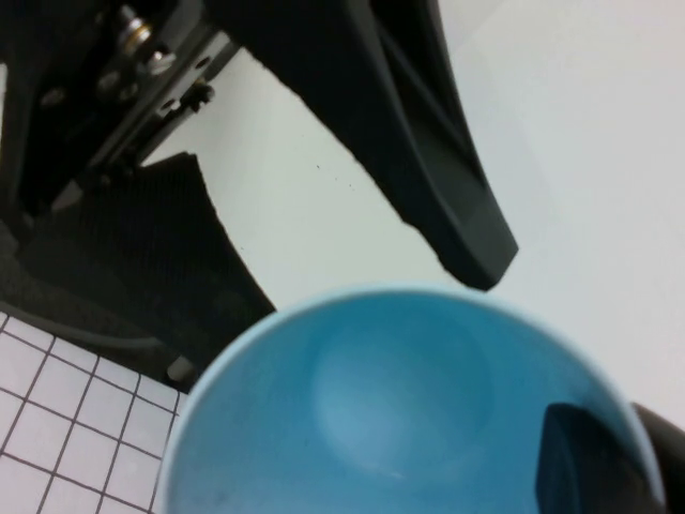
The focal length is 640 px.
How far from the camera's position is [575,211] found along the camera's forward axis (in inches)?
22.15

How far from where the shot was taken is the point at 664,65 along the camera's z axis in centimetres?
54.9

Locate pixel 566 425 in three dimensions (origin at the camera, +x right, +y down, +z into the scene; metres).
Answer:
(0.036, 0.025, 0.101)

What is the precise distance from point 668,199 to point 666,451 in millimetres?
507

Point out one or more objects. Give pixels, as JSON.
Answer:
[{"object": "cup", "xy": [396, 419]}]

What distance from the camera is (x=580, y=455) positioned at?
92 millimetres

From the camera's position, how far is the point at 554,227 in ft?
1.855

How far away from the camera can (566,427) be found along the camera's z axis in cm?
10.1

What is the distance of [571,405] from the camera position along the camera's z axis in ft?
0.356

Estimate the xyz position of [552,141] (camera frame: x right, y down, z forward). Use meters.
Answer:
(0.193, -0.108, 0.574)

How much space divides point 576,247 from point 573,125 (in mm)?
108

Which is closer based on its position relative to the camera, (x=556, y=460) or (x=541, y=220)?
(x=556, y=460)

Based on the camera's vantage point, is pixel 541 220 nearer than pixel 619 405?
No

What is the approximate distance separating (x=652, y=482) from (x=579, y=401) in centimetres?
2.3

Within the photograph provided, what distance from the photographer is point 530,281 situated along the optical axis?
0.567 m

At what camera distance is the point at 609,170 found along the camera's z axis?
1.829ft

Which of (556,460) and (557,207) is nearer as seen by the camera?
(556,460)

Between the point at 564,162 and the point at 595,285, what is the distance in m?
0.111
